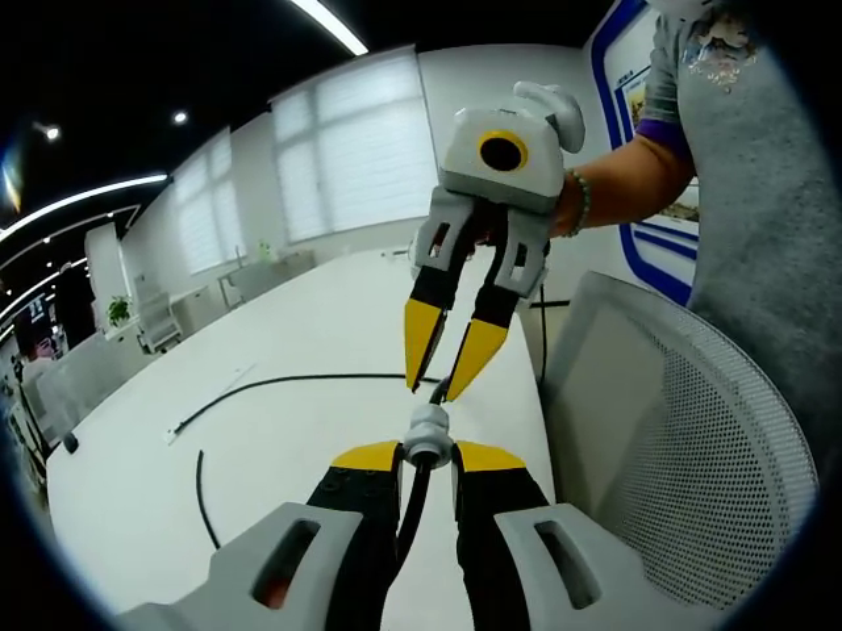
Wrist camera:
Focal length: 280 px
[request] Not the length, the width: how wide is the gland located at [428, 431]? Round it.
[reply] 2 centimetres
